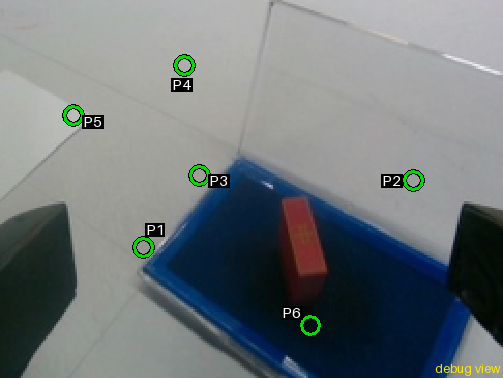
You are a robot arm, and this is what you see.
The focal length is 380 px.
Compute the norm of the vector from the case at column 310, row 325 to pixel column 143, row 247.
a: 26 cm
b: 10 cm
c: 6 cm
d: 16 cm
b
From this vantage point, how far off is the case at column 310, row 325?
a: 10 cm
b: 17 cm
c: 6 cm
b
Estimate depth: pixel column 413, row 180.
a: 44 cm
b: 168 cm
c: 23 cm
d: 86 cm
c
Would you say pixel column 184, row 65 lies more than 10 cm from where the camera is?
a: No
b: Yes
b
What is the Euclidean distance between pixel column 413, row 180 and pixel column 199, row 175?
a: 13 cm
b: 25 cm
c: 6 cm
a
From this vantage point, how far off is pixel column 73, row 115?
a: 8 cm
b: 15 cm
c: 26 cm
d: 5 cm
c
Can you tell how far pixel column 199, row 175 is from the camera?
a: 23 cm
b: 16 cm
a
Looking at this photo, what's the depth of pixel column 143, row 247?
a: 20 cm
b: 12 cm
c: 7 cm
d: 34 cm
a
